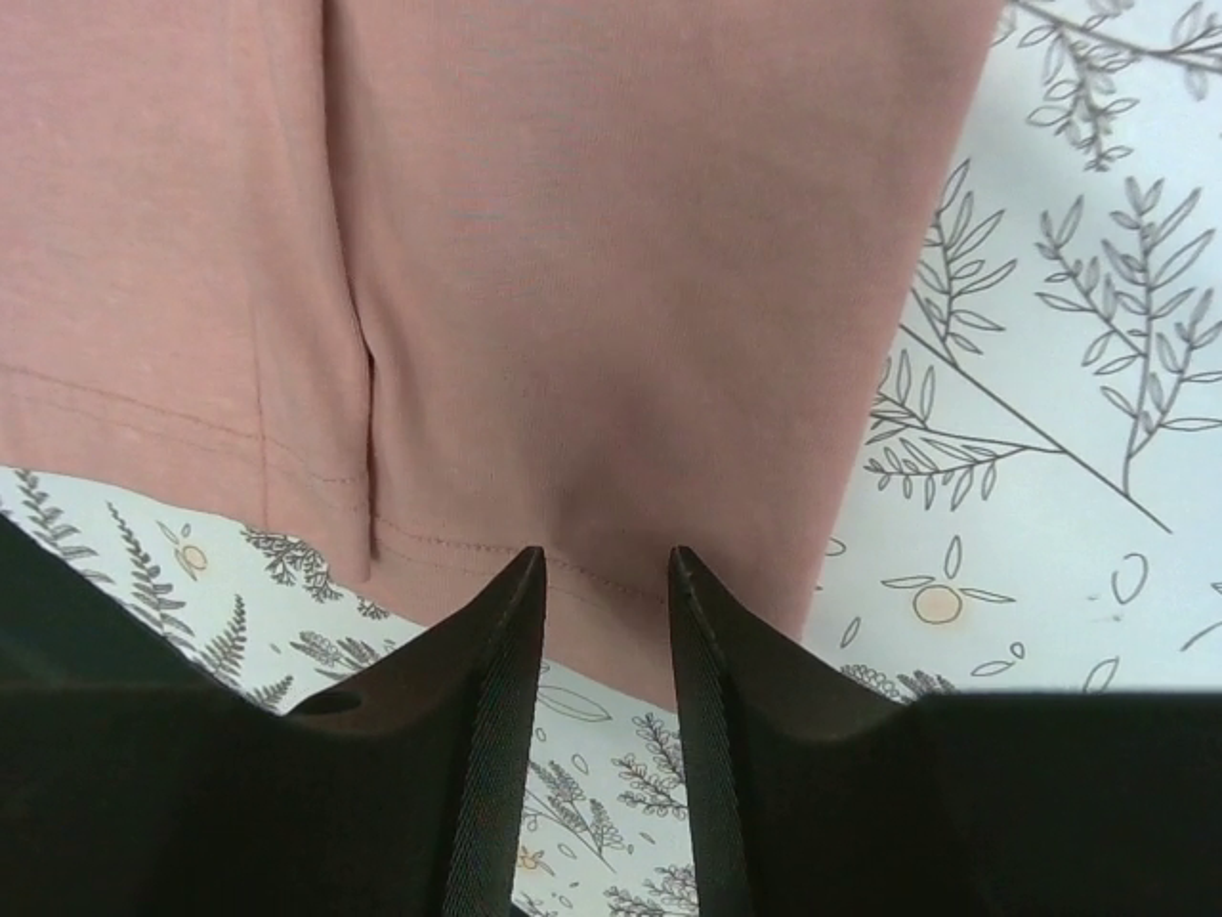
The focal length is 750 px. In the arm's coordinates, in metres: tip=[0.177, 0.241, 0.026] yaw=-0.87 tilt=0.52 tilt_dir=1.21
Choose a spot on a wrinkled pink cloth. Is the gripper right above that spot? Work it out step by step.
Wrinkled pink cloth: pixel (417, 287)
Going straight down, the gripper lands at: (617, 541)
Offset right in the picture ≈ -0.041 m
Offset up in the picture ≈ 0.051 m
Picture right, in the arm's axes = (cos(yaw), sin(yaw)) = (cos(-0.87), sin(-0.87)) = (0.645, -0.764)
Picture up, in the arm's axes = (-sin(yaw), cos(yaw)) = (0.764, 0.645)
Move = offset right · picture right + offset up · picture up = -0.041 · (0.645, -0.764) + 0.051 · (0.764, 0.645) = (0.013, 0.064) m
Goal = tip + move = (0.177, 0.241) + (0.013, 0.064) = (0.190, 0.305) m
Length of the move = √(0.013² + 0.064²) = 0.065 m
Lined up (within 0.02 m)? 0.065 ≥ 0.02, so no
